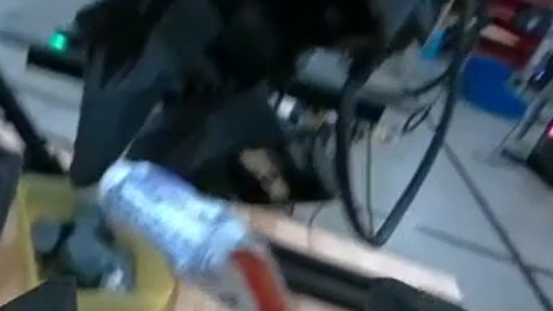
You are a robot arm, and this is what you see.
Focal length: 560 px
Please determine how far apart pixel 321,265 and pixel 509,173 are.
A) 447.1 cm
B) 237.9 cm
C) 1578.3 cm
D) 840.0 cm
A
From where the camera is, is pixel 509,173 the more distant one compared to pixel 293,267?
A) No
B) Yes
B
I need to know if pixel 317,48 is closer than 36 cm to the camera.
A) Yes
B) No
A
Tell me how far into the scene pixel 255,147 sits, measured from the camera.
A) 42.2 cm
B) 133.3 cm
C) 23.7 cm
D) 75.0 cm
C
Is pixel 531,108 in front of pixel 321,265, as seen from the camera?
A) No
B) Yes
A
depth from camera for pixel 543,272
A) 331.2 cm
B) 524.4 cm
C) 1314.3 cm
D) 830.2 cm
A
Report the point-to-point distance between pixel 317,48 and pixel 255,147.
A) 2.3 cm
B) 4.6 cm
B
